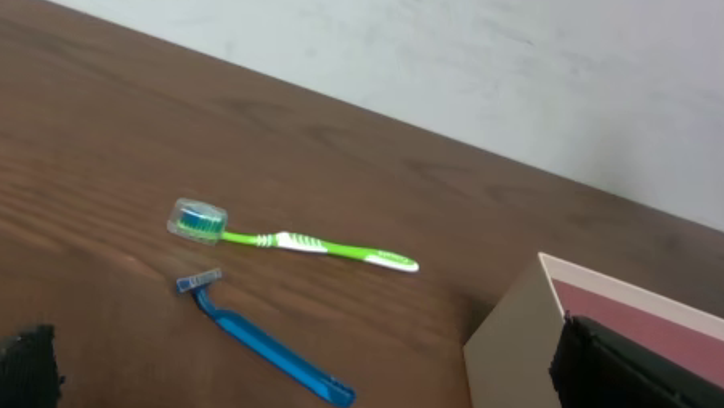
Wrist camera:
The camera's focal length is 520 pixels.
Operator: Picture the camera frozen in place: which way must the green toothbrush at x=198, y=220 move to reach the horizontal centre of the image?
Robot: right
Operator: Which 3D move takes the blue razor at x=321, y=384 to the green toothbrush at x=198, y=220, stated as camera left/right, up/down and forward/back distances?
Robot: 0.078 metres left; 0.082 metres up; 0.060 metres forward
